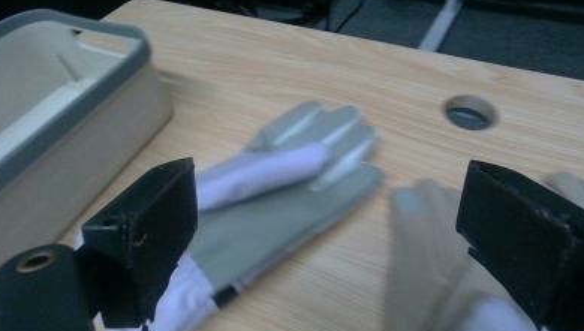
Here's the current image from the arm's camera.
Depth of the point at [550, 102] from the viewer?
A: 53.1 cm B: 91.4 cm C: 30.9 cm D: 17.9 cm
C
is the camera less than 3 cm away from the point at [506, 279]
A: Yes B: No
B
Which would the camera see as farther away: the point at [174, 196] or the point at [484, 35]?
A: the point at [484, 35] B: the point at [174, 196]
A
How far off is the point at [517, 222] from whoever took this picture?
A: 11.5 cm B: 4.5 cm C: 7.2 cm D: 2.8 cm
C
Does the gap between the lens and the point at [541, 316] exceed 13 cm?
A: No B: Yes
A
